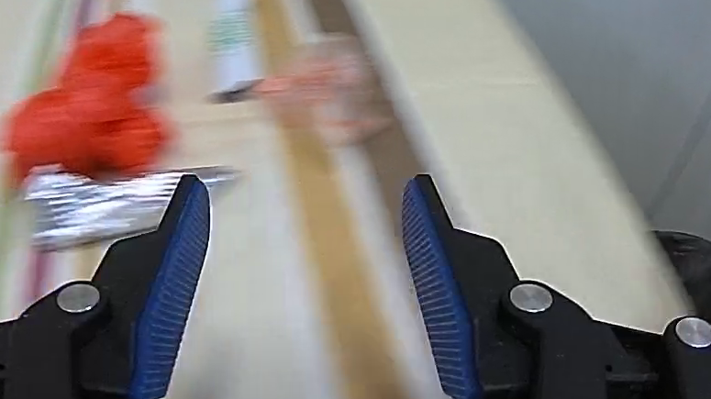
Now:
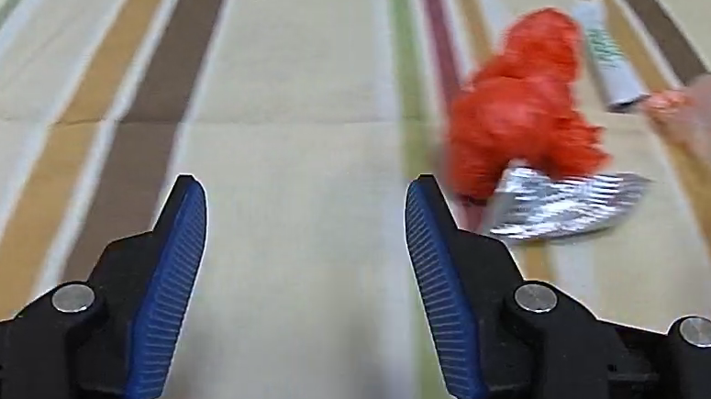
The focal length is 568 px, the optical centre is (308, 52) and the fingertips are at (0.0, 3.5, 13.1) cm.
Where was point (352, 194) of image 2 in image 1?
out of view
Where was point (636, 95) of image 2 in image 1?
[246, 82]
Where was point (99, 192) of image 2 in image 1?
out of view
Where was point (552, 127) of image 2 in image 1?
[94, 132]
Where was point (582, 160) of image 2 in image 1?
[135, 159]
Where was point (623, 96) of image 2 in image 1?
[229, 85]
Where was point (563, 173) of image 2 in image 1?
[113, 174]
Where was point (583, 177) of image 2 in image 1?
[140, 175]
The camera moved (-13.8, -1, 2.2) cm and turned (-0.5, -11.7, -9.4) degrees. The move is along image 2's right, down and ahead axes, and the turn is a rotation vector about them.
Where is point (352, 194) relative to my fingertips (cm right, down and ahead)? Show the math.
In image 1: out of view, so can't triangulate
Depth ~ 21.7 cm
Right of the camera ~ 1.7 cm
Down from the camera ~ 5.6 cm
From the fingertips = (right, down, depth) - fingertips = (1.7, 5.6, 21.7) - (0.0, 3.5, 13.1) = (1.7, 2.1, 8.6) cm
Between the fingers? no
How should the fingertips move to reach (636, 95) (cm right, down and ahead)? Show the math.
In image 1: (246, 82)
Lens distortion: too large to triangulate
Depth ~ 24.4 cm
Right of the camera ~ 16.1 cm
Down from the camera ~ 2.1 cm
From the fingertips = (right, down, depth) - fingertips = (16.1, 2.1, 24.4) - (0.0, 3.5, 13.1) = (16.1, -1.4, 11.3) cm
Between the fingers? no
